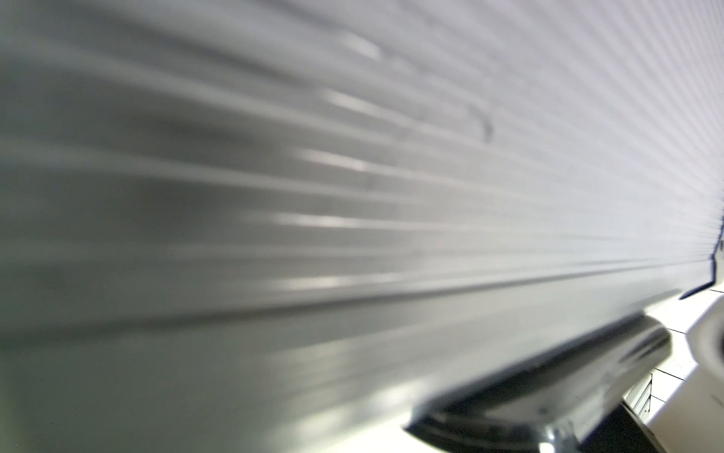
**Question:** Find which of point (125, 65) and point (437, 369) lies farther from the camera.
**Answer:** Point (437, 369), it's more distant.

**Question:** What distance is point (224, 426) from the camera at? No need to be exact.
**Answer:** Somewhere near 6 cm.

**Question:** Please tell me the depth of point (199, 179) as seen from the camera. No need to be exact.
**Answer:** Maybe 4 cm.

**Question:** what depth is point (305, 402) at
No need to be exact.
**Answer:** It's 6 cm away.

**Question:** how far between point (199, 179) and point (224, 426)
No need to be exact.
**Answer:** Around 5 cm.

**Question:** Quick one: depth of point (216, 139)? No need to be exact.
**Answer:** That's 5 cm.

**Question:** What depth does the camera see point (141, 104) at? No need to be exact.
**Answer:** About 4 cm from the camera.

**Question:** From point (305, 402), how far is point (141, 104)? No need to be exact.
**Answer:** My estimate is 7 cm.

